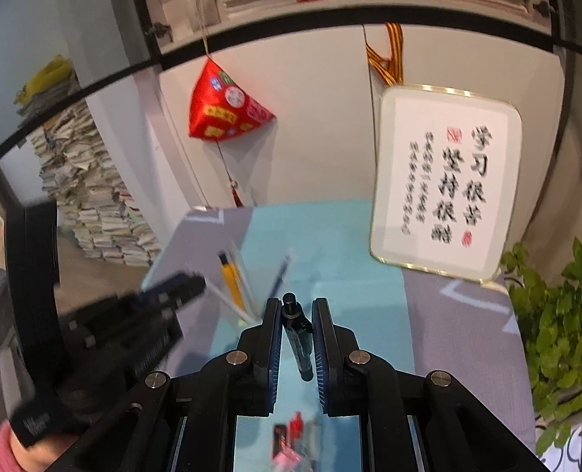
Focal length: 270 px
Give me the range from the camera to the black pen at x=297, y=338. Use centimetres. Roughly is fine. Don't use digits.

twelve centimetres

How far are the black pen at x=297, y=338 and point x=249, y=141 from each other, in centimetres? Roughly is fine. Don't use digits.

sixty-two centimetres

Looking at this photo, what's the depth of point x=249, y=141, in centimetres? Roughly is fine. Don't use digits.

sixty-five centimetres

I'm wondering how far point x=433, y=66 is from point x=370, y=385. Use centimetres. Roughly is fine. Don't use digits.

sixty-one centimetres

